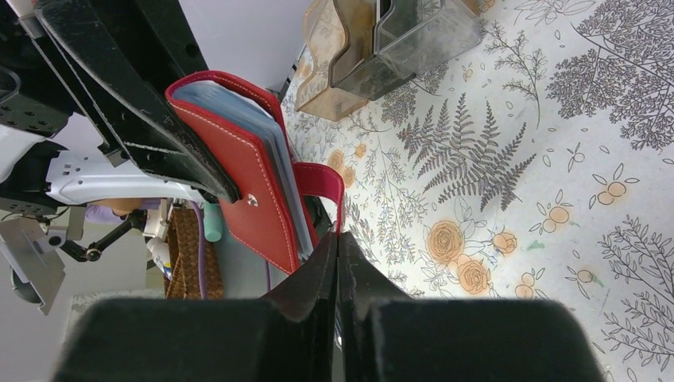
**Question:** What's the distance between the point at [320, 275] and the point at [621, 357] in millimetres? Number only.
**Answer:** 214

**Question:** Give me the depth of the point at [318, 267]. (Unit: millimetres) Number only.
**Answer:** 98

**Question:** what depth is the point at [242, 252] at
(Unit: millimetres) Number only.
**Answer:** 706

